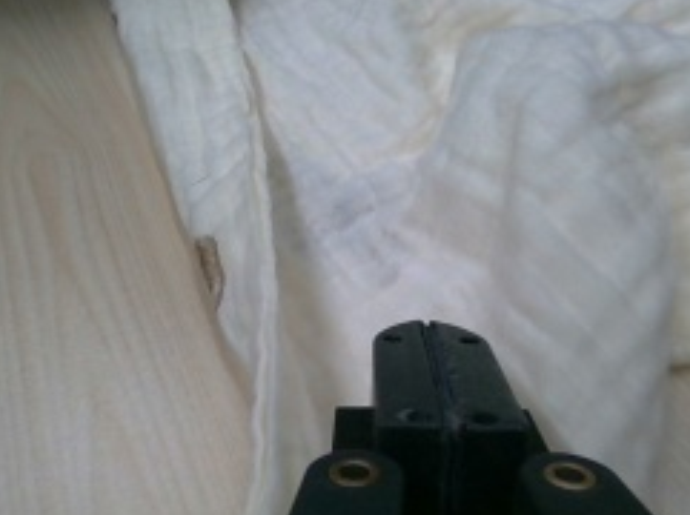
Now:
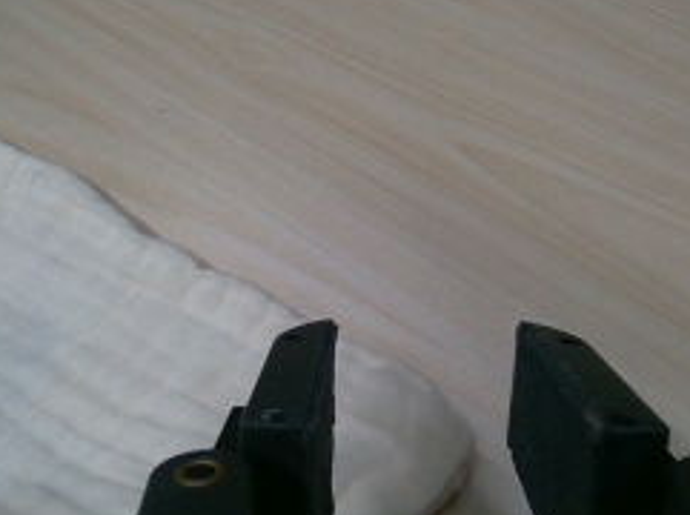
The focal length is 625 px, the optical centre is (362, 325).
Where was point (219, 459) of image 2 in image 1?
on the gripper
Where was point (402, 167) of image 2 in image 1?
out of view
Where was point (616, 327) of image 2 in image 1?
out of view
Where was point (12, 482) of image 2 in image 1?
out of view
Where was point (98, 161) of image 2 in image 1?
out of view
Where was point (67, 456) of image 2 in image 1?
out of view
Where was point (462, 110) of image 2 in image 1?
out of view
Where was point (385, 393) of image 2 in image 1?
out of view
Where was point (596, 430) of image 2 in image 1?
on the gripper
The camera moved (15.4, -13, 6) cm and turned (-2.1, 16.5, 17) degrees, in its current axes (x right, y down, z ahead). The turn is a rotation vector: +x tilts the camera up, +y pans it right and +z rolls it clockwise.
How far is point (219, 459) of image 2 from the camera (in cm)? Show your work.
In image 1: it moves with the camera, so can't triangulate
Depth by eye ≈ 7.0 cm
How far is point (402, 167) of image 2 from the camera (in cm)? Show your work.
In image 1: out of view, so can't triangulate
Depth by eye ≈ 17.3 cm
